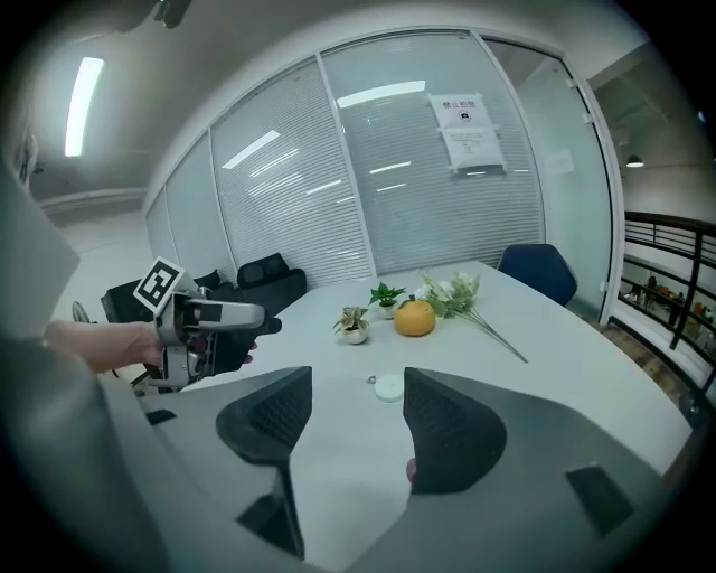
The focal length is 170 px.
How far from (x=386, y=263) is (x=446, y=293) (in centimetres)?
59.7

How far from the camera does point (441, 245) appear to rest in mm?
866

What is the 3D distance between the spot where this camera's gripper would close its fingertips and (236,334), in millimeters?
163

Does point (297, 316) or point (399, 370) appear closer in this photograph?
point (399, 370)

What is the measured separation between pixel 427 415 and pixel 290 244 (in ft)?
3.759

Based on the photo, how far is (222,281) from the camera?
1.325m

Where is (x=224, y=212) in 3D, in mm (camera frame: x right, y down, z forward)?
(-1072, -607, 1115)

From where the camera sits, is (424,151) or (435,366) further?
(424,151)

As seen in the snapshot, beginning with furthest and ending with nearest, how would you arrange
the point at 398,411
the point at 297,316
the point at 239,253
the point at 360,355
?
the point at 239,253
the point at 297,316
the point at 360,355
the point at 398,411

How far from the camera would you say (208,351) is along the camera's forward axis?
17.1 centimetres

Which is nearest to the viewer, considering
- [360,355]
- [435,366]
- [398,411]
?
[398,411]

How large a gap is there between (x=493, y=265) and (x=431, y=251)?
1.282 ft

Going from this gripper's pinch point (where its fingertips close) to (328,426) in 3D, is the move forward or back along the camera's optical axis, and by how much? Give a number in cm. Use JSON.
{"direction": "forward", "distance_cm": 10.2}

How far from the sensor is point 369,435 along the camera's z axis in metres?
0.183

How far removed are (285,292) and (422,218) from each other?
0.911 meters

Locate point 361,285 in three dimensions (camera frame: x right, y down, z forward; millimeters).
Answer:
(35, -1, 888)

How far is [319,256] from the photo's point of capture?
104.0cm

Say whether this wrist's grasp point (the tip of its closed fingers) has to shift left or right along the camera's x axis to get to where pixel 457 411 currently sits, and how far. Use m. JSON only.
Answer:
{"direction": "right", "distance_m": 0.053}

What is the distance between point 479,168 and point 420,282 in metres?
0.731

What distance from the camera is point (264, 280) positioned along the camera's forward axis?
1.039 meters

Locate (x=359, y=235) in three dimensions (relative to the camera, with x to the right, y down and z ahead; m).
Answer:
(0.025, -0.291, 0.949)

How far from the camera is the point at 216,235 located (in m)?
1.201

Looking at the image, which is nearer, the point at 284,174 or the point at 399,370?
the point at 399,370

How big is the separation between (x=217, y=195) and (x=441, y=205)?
1.665m

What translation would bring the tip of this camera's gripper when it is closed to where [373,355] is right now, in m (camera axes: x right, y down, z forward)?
(0.046, 0.098, 0.246)

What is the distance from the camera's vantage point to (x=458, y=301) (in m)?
0.393

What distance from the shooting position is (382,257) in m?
0.971
